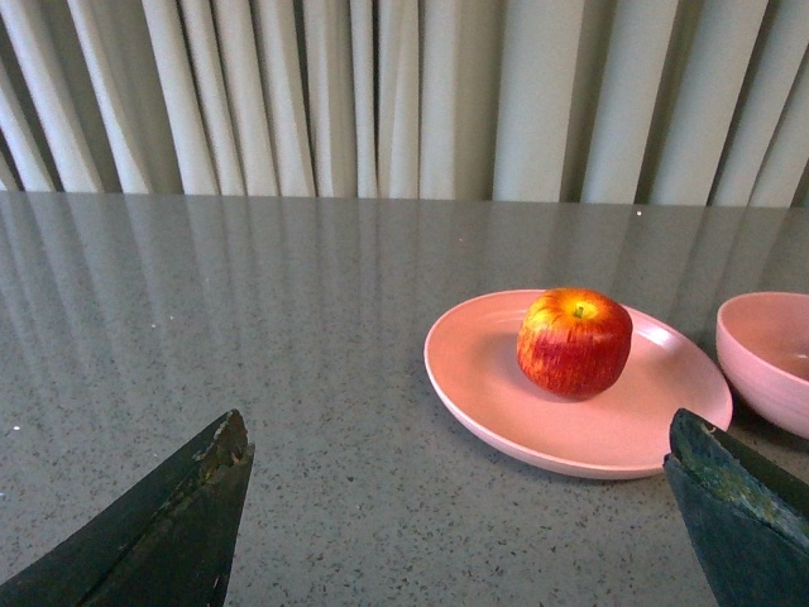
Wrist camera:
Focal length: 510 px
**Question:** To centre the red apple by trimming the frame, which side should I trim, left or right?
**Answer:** Left

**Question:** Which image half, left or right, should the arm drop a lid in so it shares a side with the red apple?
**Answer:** Right

